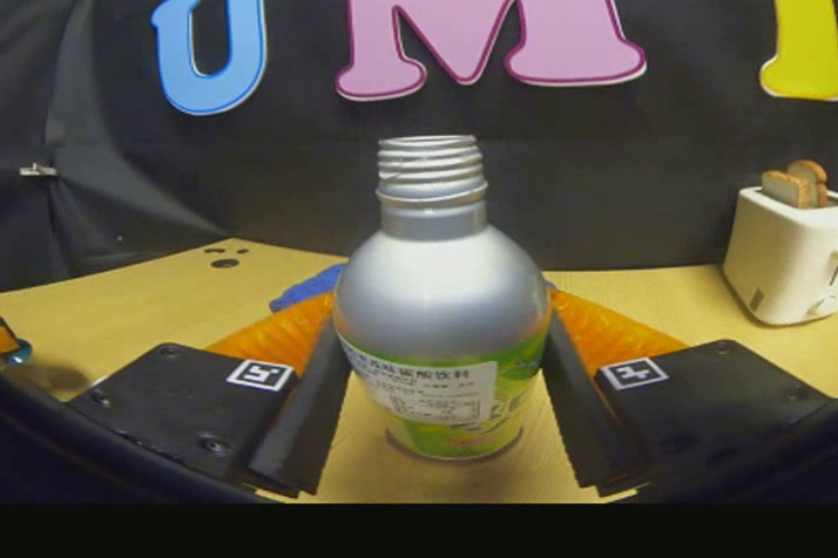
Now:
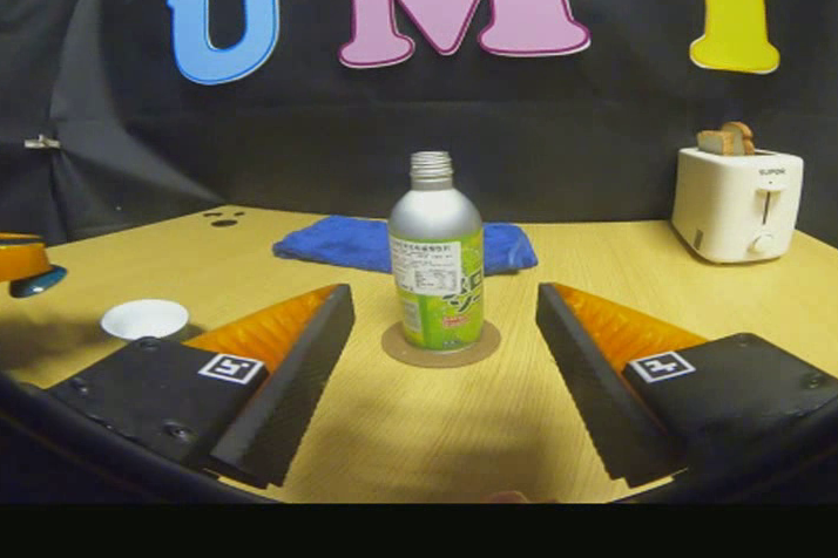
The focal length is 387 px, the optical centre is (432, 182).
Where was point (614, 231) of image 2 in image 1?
[658, 283]
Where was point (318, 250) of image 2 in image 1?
hidden
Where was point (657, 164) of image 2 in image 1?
[713, 207]
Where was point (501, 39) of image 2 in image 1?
[535, 63]
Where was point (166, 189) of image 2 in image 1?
[168, 220]
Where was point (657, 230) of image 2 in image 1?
[707, 280]
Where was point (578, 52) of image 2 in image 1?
[631, 79]
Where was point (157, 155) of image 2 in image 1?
[153, 188]
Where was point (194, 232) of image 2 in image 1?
[193, 274]
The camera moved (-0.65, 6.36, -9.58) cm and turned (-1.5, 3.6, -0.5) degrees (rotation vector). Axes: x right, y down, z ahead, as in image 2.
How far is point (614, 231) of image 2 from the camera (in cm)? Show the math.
Match in image 1: (658, 283)
Lens distortion: too large to triangulate
Depth by eye ≈ 53.9 cm
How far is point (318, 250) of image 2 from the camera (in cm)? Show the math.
Match in image 1: hidden, so can't triangulate
Depth by eye ≈ 50.4 cm
